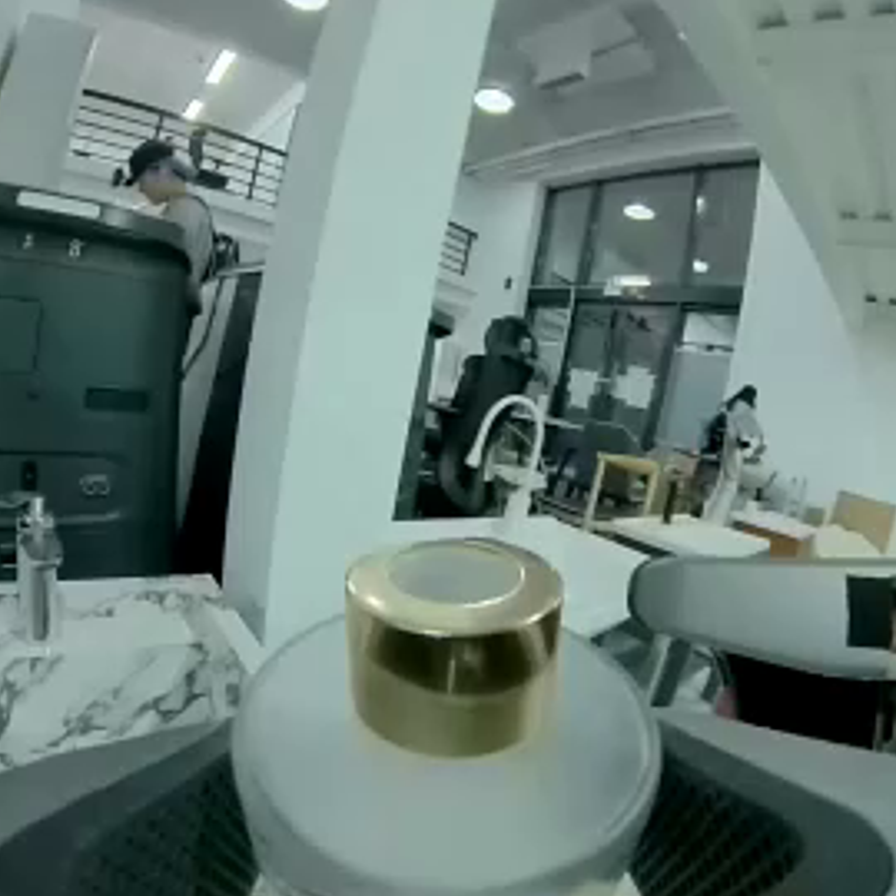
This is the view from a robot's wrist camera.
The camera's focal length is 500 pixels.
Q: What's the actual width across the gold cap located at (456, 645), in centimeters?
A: 2.8
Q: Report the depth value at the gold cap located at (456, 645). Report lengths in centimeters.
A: 5.6
